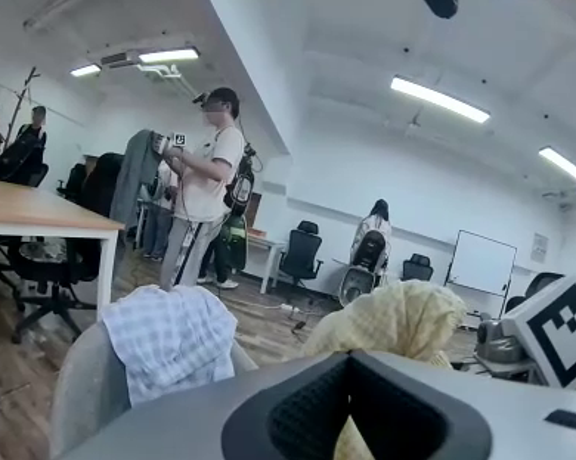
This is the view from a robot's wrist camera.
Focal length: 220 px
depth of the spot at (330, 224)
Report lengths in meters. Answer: about 3.273 m
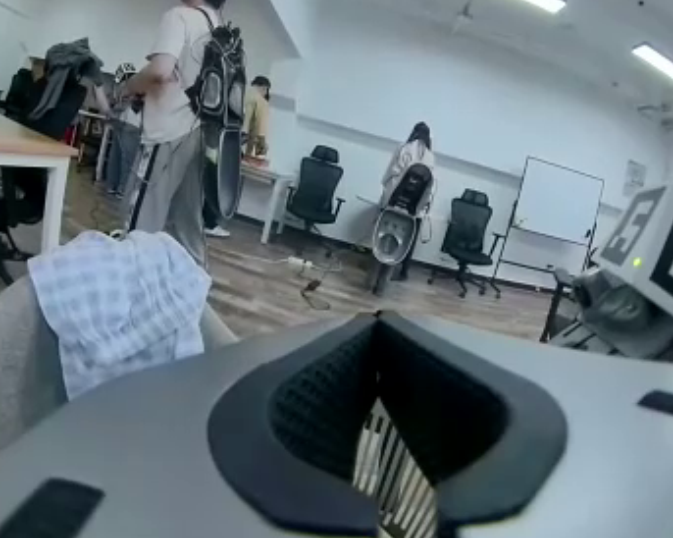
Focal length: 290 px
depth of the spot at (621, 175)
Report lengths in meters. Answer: about 2.794 m
